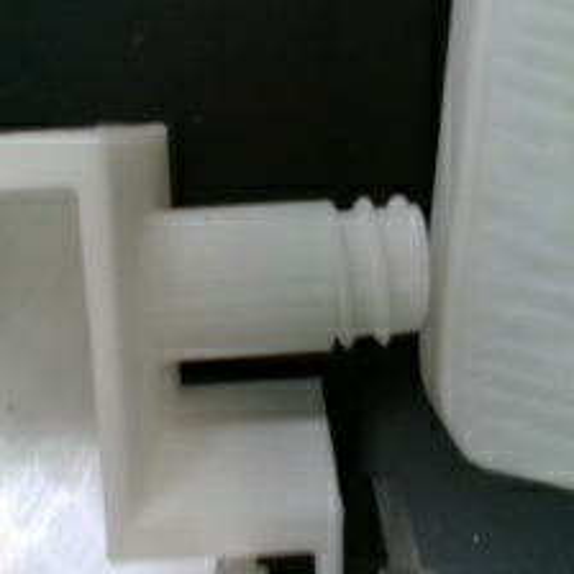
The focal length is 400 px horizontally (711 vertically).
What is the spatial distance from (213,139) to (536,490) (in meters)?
0.088

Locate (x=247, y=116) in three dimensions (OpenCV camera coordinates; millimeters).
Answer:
(-10, -20, 89)

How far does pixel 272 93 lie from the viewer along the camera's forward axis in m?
0.088

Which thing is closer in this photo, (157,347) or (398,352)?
(157,347)

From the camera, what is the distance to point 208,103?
89 mm

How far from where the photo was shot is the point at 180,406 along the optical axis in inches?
3.29

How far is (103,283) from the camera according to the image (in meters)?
0.061

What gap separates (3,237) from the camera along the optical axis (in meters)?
0.080

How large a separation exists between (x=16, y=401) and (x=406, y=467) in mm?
85

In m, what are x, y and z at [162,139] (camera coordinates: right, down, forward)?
(-0.026, -0.016, 0.082)

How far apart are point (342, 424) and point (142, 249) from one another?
0.166 feet

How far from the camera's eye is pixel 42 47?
88 millimetres

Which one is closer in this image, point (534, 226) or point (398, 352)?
point (534, 226)

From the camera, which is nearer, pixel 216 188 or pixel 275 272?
pixel 275 272

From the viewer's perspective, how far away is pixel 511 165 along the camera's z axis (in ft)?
0.229

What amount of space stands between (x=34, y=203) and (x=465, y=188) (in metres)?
0.081

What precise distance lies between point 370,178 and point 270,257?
0.104 ft

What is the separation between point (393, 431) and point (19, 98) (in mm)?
94

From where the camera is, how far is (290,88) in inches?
3.48

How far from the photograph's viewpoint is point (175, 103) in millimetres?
89

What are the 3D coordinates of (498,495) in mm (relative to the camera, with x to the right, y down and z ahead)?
(49, 28, 96)
